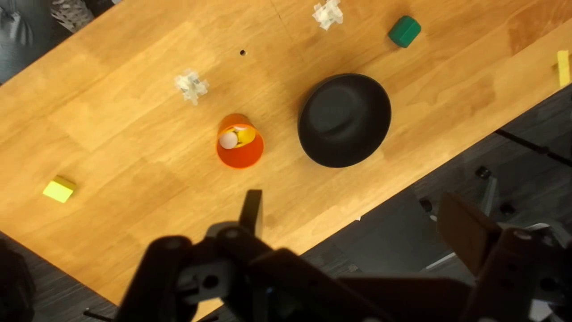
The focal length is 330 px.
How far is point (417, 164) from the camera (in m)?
0.717
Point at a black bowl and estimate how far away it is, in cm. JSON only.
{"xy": [344, 119], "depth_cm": 62.3}
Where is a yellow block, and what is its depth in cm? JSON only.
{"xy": [58, 190], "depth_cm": 53.9}
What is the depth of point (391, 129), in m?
0.661
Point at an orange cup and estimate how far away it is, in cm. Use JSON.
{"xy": [239, 158], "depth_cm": 54.5}
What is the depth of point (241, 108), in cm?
57.3
